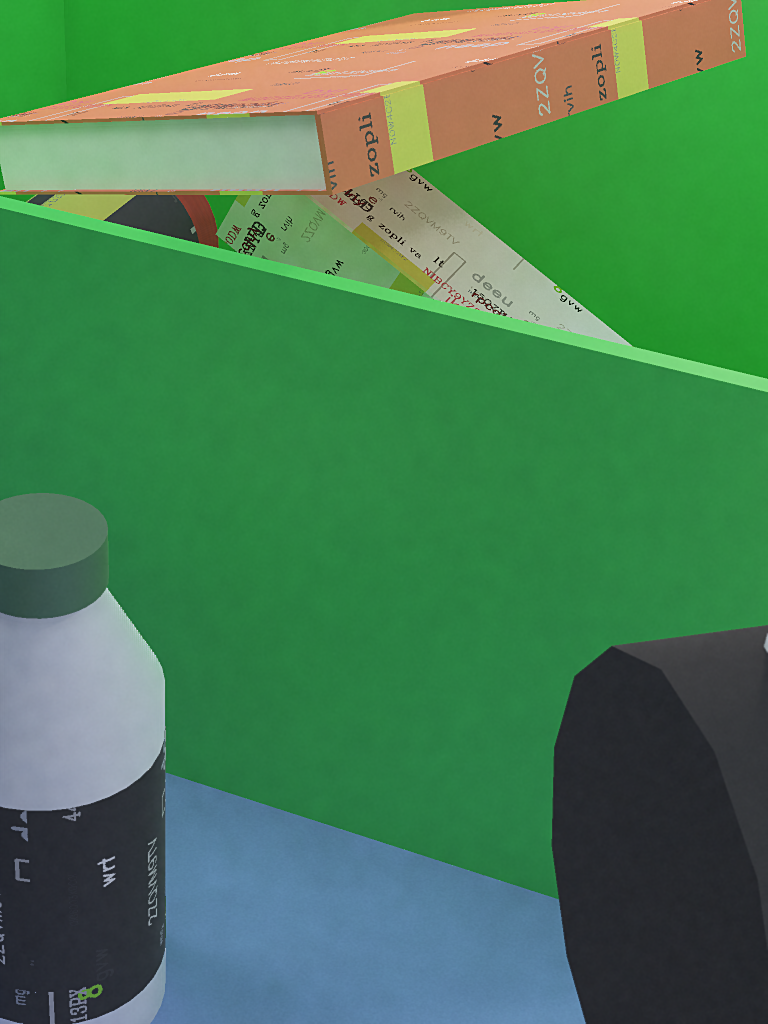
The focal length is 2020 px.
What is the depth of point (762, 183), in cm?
74.4
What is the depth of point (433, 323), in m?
0.479
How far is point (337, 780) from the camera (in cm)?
56.6
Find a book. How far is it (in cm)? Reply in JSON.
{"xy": [363, 99], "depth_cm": 52.4}
